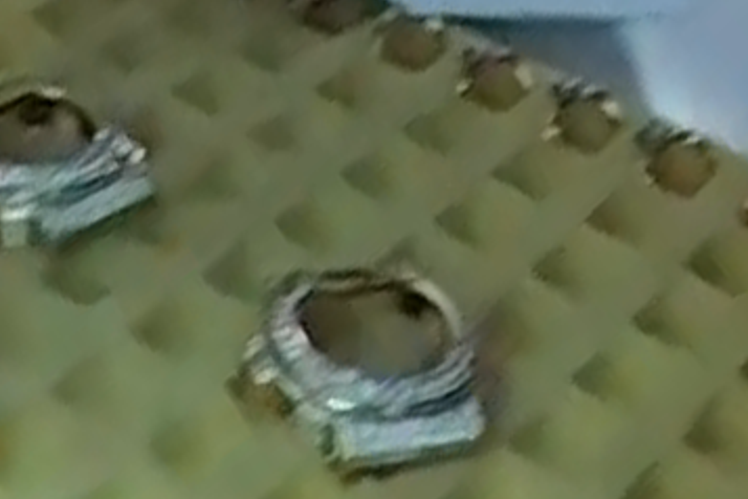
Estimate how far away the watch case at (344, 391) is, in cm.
32.7
